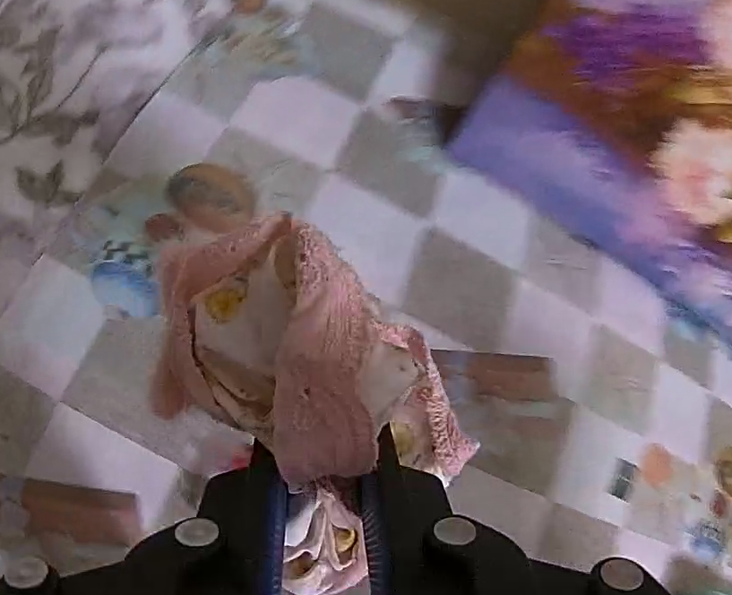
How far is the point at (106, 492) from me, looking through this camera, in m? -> 0.225 m, roughly.
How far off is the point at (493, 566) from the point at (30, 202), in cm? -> Around 28.7 cm.
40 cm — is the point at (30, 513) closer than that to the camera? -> Yes.
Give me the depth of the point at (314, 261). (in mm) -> 98 mm, roughly.
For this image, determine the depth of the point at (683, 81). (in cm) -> 26.8 cm from the camera.
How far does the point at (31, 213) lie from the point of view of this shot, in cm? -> Somewhere near 25.4 cm.
